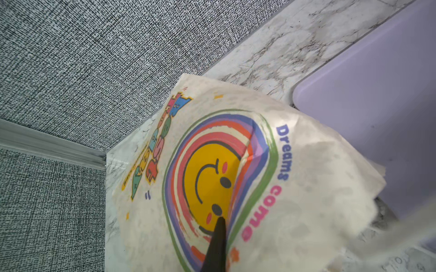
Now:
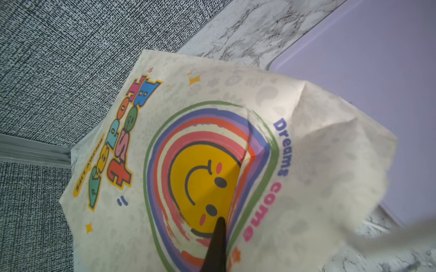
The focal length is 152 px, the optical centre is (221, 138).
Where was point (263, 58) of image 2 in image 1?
[287, 81]
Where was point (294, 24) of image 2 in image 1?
[317, 52]
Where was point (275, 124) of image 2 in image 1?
moved
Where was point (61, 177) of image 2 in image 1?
[95, 177]
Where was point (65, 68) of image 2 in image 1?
[113, 84]
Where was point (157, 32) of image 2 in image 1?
[190, 55]
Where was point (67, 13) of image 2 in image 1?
[123, 41]
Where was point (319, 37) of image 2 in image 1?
[341, 65]
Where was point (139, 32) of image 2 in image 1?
[176, 55]
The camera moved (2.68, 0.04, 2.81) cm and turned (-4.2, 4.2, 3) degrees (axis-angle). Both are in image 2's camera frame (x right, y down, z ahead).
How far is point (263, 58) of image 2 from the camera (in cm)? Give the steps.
Match in image 1: (287, 81)
Lens distortion: small, but non-square pixels can throw off triangulation
Depth ~ 25.7 cm
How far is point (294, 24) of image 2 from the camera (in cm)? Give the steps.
Match in image 1: (317, 52)
Lens distortion: small, but non-square pixels can throw off triangulation
Depth ~ 25.5 cm
